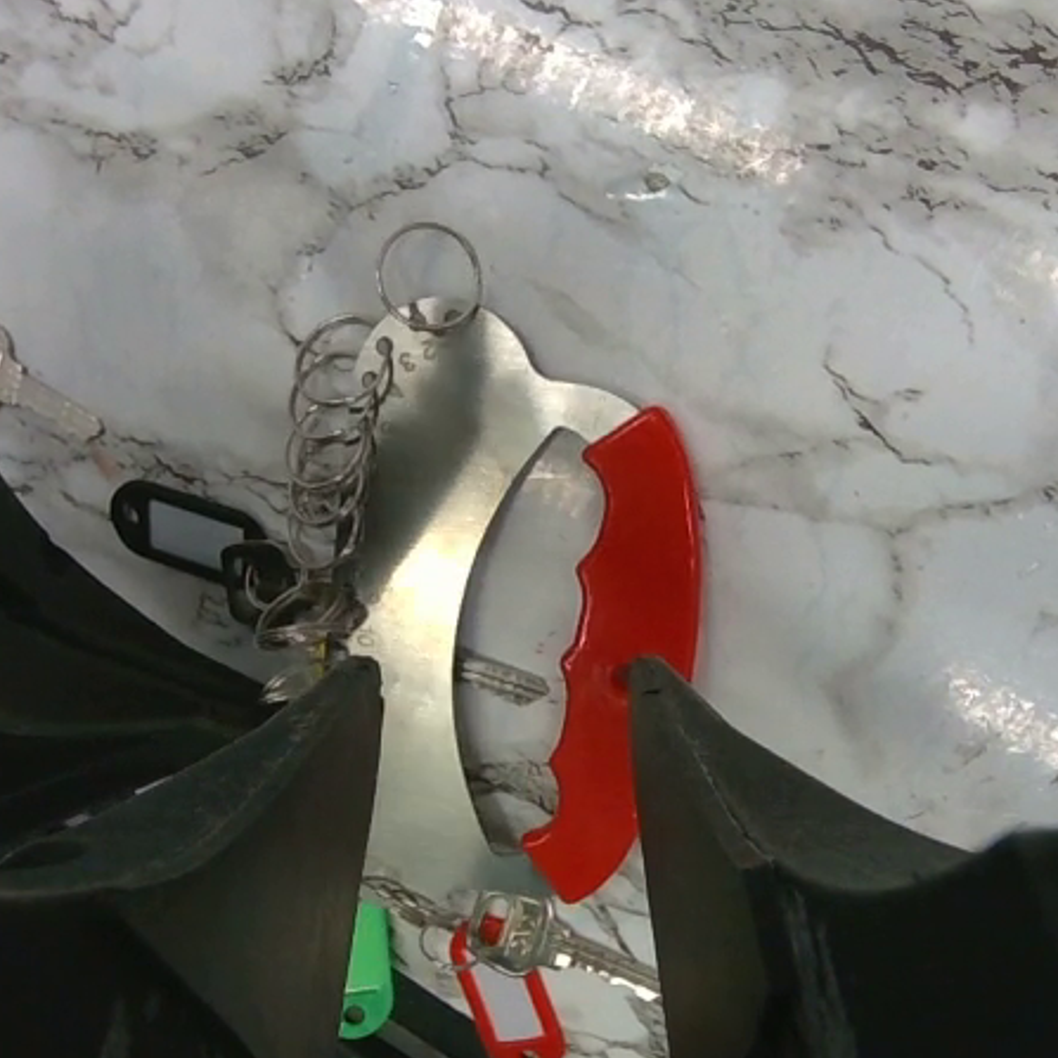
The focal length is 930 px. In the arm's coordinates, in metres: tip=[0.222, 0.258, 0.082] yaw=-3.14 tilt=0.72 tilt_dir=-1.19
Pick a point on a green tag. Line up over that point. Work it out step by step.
Green tag: at (368, 997)
Where the gripper would land: (603, 581)
Offset right in the image ≈ -0.065 m
Offset up in the image ≈ -0.122 m
Image right, in the arm's axes = (cos(yaw), sin(yaw)) = (cos(-3.14), sin(-3.14)) = (-1.000, -0.002)
Image up, in the arm's axes = (-sin(yaw), cos(yaw)) = (0.002, -1.000)
Move = offset right * image right + offset up * image up = -0.065 * (-1.000, -0.002) + (-0.122) * (0.002, -1.000) = (0.065, 0.122) m
Target = tip + move = (0.222, 0.258) + (0.065, 0.122) = (0.287, 0.380) m
Distance to move = sqrt(0.065^2 + 0.122^2) = 0.138 m
Lined up before the move (within 0.02 m)? 0.138 >= 0.02, so no
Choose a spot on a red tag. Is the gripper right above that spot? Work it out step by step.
Red tag: at (519, 1033)
Where the gripper would land: (603, 581)
Offset right in the image ≈ -0.025 m
Offset up in the image ≈ -0.130 m
Image right, in the arm's axes = (cos(yaw), sin(yaw)) = (cos(-3.14), sin(-3.14)) = (-1.000, -0.002)
Image up, in the arm's axes = (-sin(yaw), cos(yaw)) = (0.002, -1.000)
Move = offset right * image right + offset up * image up = -0.025 * (-1.000, -0.002) + (-0.130) * (0.002, -1.000) = (0.025, 0.130) m
Target = tip + move = (0.222, 0.258) + (0.025, 0.130) = (0.247, 0.388) m
Distance to move = sqrt(0.025^2 + 0.130^2) = 0.132 m
Lined up (within 0.02 m)? 0.132 >= 0.02, so no
